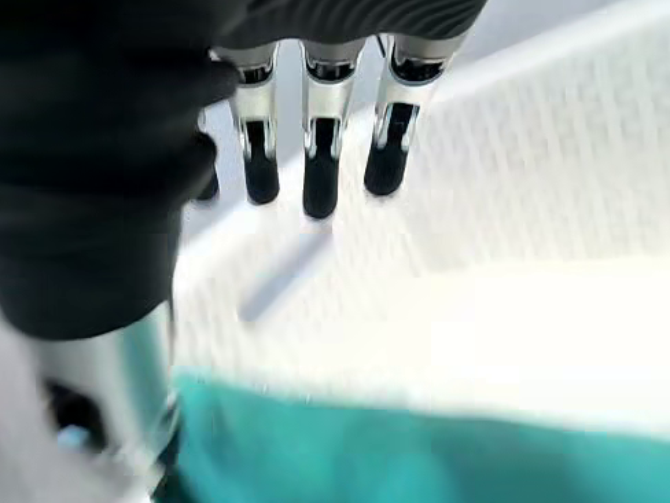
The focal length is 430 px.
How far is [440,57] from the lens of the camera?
102 millimetres

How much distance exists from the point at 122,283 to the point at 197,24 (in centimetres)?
3.8

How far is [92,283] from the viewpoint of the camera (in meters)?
0.060

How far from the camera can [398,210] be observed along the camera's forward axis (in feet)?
1.221

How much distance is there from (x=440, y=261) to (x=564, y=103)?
13.9cm

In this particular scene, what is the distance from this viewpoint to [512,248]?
339 millimetres

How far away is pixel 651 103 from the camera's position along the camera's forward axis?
260 mm

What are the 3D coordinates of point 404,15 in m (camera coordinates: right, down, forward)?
(0.012, -0.041, 0.080)

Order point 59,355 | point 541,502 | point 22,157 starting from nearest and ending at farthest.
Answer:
point 22,157, point 59,355, point 541,502

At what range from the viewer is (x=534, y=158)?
0.306 m

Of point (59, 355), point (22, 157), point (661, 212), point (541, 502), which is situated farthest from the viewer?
point (661, 212)

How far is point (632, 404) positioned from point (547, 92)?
0.596 feet

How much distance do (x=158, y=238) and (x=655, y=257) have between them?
1.047ft

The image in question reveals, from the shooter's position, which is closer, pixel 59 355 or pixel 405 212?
pixel 59 355

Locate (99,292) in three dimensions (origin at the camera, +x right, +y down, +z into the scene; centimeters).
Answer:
(-3.6, 0.6, 6.2)

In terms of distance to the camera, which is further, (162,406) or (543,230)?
(543,230)

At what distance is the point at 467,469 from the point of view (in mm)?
113

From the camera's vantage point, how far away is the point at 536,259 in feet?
1.091

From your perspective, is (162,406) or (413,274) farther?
(413,274)

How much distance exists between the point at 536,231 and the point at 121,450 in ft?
1.012

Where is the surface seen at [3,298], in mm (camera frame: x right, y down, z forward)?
(-50, 7, 59)

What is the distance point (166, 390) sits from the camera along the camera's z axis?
0.091 meters

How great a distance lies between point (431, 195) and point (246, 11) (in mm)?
306
